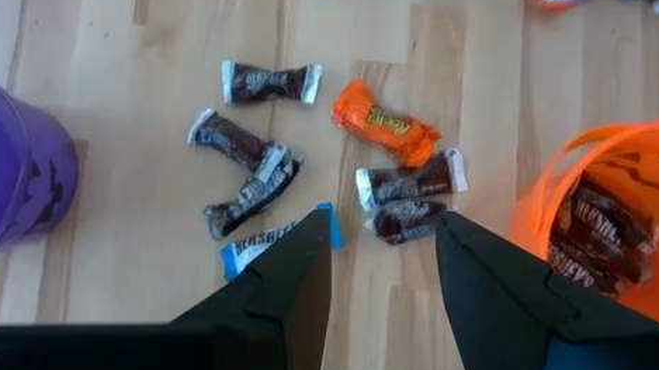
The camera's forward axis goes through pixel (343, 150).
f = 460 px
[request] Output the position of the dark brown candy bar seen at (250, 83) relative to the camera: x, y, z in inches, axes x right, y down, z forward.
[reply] (-2.7, -1.9, 13.2)
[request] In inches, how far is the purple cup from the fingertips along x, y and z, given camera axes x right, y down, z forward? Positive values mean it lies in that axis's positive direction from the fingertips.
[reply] (-8.1, 0.2, 6.4)
